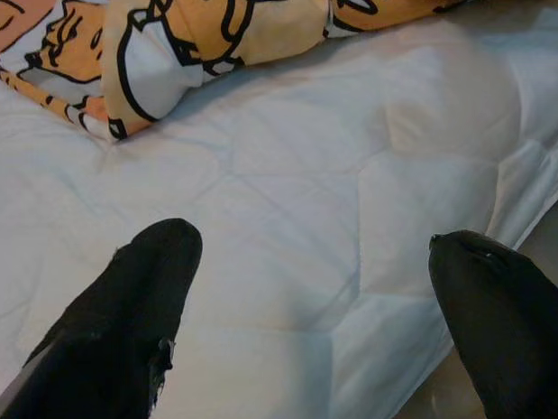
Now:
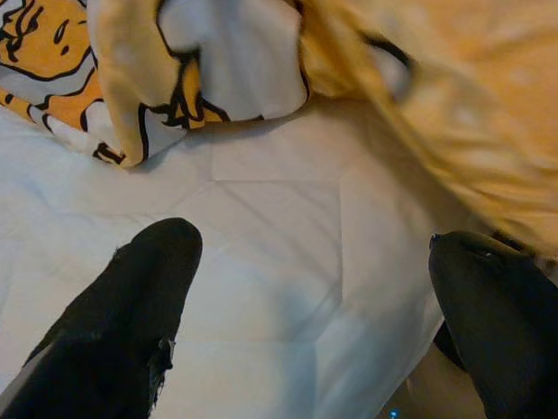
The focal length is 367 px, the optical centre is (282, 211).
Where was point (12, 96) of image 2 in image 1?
[52, 97]
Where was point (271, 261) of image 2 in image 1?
[289, 251]
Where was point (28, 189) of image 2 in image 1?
[62, 182]
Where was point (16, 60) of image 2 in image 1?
[57, 65]
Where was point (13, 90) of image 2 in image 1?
[53, 92]
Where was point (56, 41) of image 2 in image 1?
[92, 47]
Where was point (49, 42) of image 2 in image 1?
[86, 48]
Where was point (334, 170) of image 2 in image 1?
[354, 163]
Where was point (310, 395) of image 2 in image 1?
[325, 386]
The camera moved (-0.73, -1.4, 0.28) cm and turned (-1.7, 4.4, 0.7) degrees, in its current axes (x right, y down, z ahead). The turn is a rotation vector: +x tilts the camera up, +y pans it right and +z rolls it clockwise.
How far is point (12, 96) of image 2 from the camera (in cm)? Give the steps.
Same point in image 1: (52, 97)
Lens distortion: small
Corrected for the turn = (52, 97) rotated by (1.7, -4.4, -0.7) degrees = (6, 82)
Shift in y = 82 - 96 = -14 px
Pixels from centre = 82 - 211 = -129 px
Depth = (focal length * move down - pixels from centre * move ahead) / shift = (367 * (-1.4) - (-129) * 0.28) / (-14) = (-513.8 - (-36.12)) / (-14) = -477.68 / (-14) = 34.1 cm
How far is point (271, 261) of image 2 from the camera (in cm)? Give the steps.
Same point in image 1: (289, 251)
Lens distortion: small
Corrected for the turn = (289, 251) rotated by (1.7, -4.4, -0.7) degrees = (261, 240)
Shift in y = 240 - 261 = -21 px
Pixels from centre = 240 - 211 = 29 px
Depth = (focal length * move down - pixels from centre * move ahead) / shift = (367 * (-1.4) - 29 * 0.28) / (-21) = (-513.8 - 8.12) / (-21) = -521.92 / (-21) = 24.9 cm
